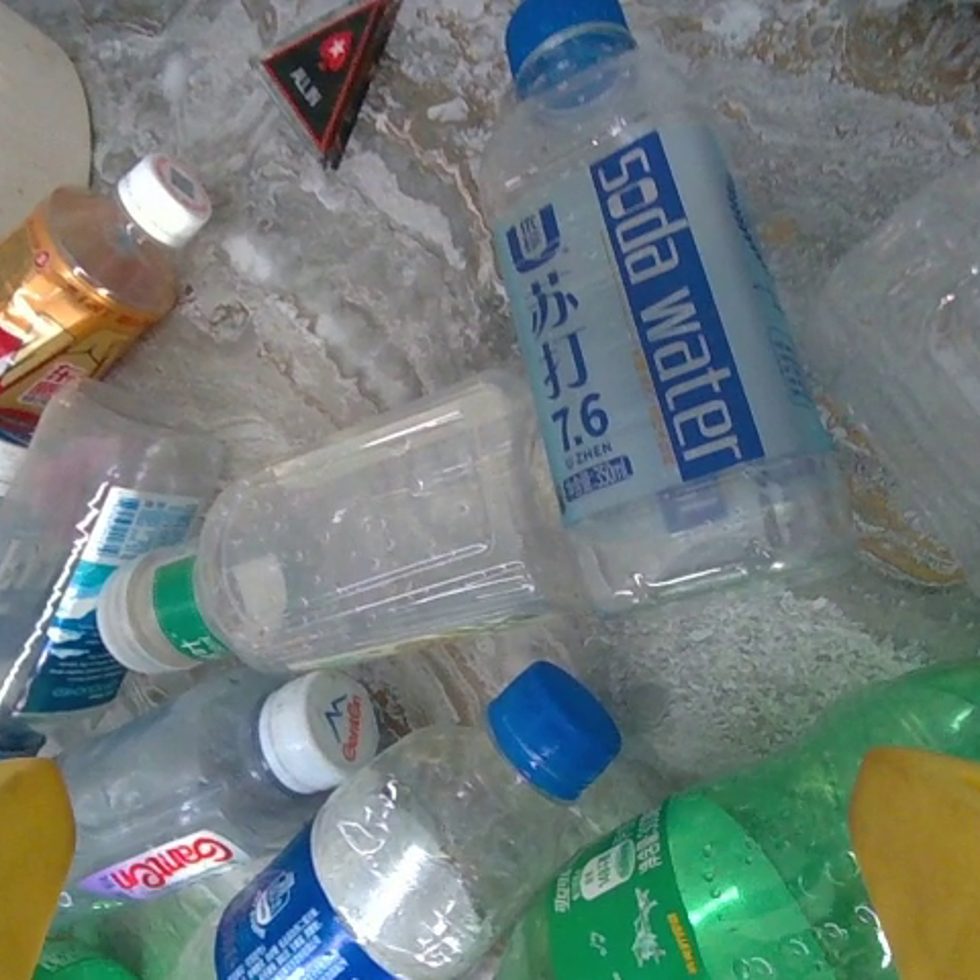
Question: If the end effector travels 24 millimeters straight along where it's pointed, does it stop short of the blue-capped bottle at (411, 856)?
Answer: Yes.

Question: What lateral and vertical jog brings the TCP onto the line toward the blue-capped bottle at (411, 856)? (in mm) A rough figure will do.
Answer: 11 millimeters left, then 82 millimeters down.

